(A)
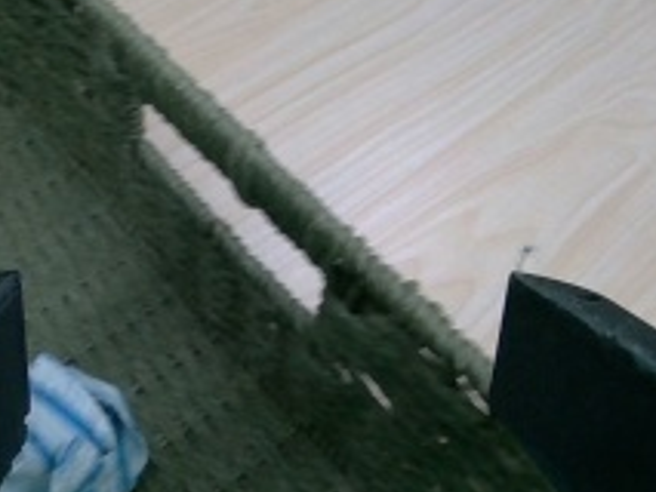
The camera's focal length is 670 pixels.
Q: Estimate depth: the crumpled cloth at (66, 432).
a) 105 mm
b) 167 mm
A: b) 167 mm
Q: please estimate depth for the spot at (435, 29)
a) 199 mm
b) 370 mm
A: b) 370 mm
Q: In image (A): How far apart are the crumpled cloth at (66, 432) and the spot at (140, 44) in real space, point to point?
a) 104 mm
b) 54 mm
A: a) 104 mm
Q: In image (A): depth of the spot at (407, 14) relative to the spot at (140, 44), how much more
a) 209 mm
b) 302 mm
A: a) 209 mm
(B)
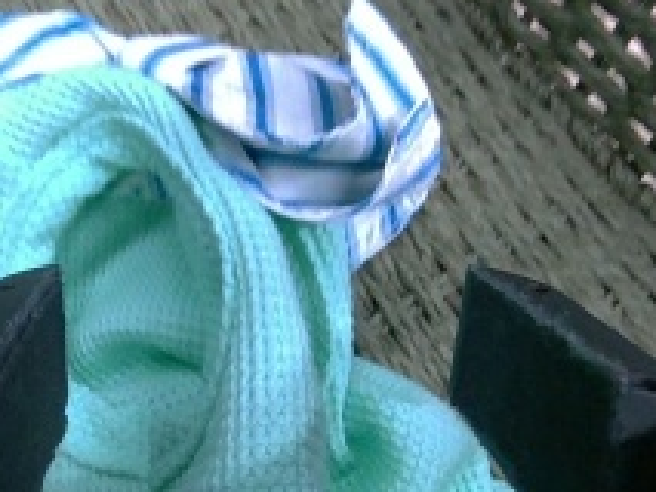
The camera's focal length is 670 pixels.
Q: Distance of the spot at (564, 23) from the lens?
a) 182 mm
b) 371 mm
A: a) 182 mm
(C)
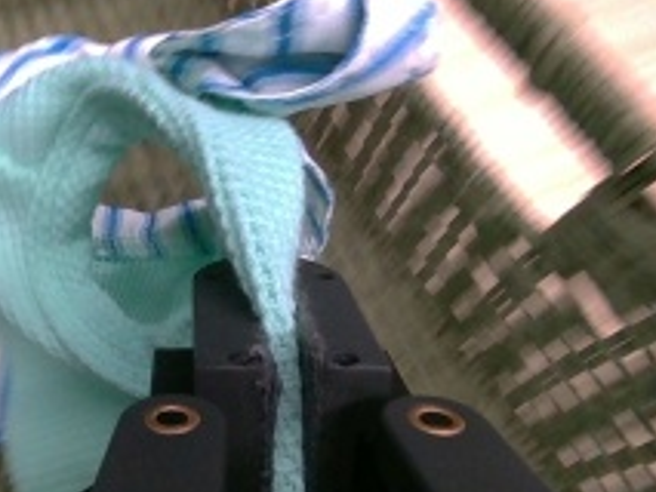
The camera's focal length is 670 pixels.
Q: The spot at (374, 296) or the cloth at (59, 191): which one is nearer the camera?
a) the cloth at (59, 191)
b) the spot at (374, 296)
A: a) the cloth at (59, 191)
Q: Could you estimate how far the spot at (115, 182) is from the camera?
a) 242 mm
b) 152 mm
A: a) 242 mm
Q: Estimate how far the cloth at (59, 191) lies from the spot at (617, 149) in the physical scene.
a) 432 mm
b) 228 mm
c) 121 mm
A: c) 121 mm
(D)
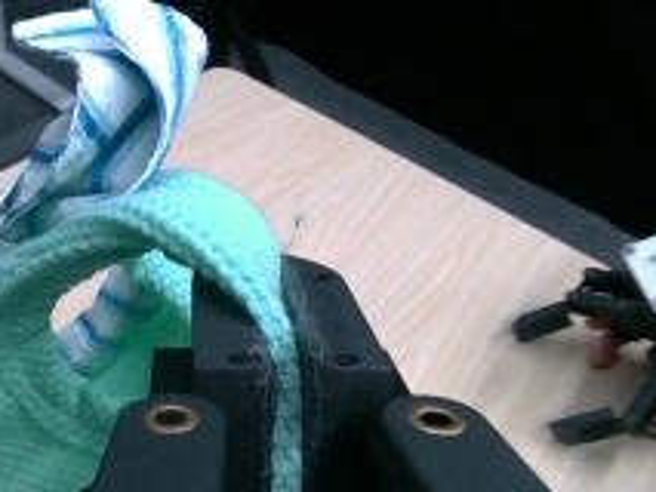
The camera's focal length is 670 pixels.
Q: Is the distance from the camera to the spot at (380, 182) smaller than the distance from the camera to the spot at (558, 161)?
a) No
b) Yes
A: b) Yes
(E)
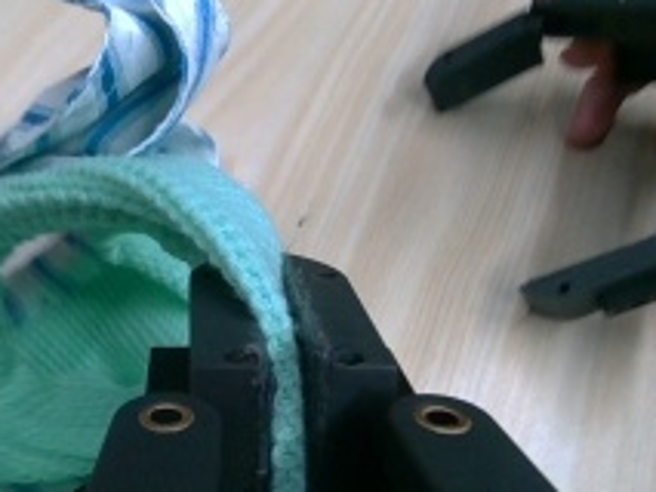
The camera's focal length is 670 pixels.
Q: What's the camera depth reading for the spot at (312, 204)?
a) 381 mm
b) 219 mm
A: b) 219 mm
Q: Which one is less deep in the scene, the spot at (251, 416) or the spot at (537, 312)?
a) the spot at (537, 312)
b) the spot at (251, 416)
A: b) the spot at (251, 416)
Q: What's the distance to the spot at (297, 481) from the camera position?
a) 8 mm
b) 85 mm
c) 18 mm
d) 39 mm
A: b) 85 mm
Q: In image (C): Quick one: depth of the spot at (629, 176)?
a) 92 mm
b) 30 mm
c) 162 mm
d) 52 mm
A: c) 162 mm
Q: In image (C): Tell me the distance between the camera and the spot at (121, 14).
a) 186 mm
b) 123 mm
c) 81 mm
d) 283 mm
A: d) 283 mm
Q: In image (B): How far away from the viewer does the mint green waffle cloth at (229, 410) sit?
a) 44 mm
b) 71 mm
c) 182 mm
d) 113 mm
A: d) 113 mm
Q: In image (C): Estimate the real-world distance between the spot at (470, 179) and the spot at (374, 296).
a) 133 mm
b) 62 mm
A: b) 62 mm
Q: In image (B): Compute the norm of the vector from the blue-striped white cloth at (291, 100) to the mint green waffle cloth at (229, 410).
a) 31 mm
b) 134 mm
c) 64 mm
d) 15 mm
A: c) 64 mm
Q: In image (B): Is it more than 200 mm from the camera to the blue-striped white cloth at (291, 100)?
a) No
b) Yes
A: a) No
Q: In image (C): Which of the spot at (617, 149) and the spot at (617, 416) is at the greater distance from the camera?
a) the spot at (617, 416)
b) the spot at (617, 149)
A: a) the spot at (617, 416)
